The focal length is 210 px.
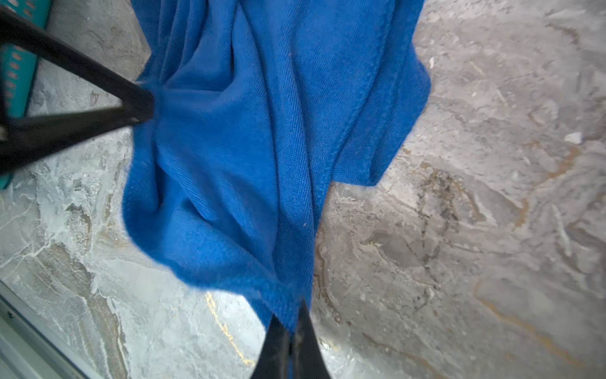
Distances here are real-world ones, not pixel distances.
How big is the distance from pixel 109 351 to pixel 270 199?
182 mm

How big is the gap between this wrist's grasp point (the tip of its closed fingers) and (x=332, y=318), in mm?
49

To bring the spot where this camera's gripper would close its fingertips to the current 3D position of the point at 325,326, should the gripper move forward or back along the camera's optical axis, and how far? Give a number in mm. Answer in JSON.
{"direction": "forward", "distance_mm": 33}

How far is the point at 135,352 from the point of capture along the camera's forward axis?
16.6 centimetres

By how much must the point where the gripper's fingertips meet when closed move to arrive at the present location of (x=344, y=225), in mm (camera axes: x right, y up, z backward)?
(35, 27, -38)

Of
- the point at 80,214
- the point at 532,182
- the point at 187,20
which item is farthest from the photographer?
the point at 80,214

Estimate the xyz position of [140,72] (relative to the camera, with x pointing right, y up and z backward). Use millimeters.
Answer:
(-144, 103, -206)

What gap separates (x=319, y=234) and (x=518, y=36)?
15.4 centimetres

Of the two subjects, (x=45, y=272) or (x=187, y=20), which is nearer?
(x=187, y=20)

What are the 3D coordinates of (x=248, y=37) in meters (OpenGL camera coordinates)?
(-0.030, 0.099, -0.152)

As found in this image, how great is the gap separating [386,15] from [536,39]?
0.080 meters

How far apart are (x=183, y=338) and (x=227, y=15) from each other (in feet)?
0.736

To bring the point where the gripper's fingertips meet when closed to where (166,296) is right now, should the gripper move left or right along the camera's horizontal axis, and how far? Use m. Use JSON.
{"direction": "left", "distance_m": 0.094}

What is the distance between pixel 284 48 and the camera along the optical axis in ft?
0.459

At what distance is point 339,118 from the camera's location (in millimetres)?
133

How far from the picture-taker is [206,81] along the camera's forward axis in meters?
0.161

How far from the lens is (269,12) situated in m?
0.150

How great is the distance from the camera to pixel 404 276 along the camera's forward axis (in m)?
0.119

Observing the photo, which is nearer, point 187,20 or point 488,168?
point 488,168

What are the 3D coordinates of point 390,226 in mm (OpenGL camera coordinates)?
(59, -22, -125)

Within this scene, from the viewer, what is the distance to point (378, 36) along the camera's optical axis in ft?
0.429

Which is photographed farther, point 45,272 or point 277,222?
point 45,272

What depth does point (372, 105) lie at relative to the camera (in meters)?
0.132

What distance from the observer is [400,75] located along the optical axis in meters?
0.130

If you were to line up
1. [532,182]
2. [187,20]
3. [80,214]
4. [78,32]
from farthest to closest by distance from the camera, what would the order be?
[78,32] → [80,214] → [187,20] → [532,182]

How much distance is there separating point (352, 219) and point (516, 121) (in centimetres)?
10.0

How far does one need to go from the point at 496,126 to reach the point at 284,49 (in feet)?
0.429
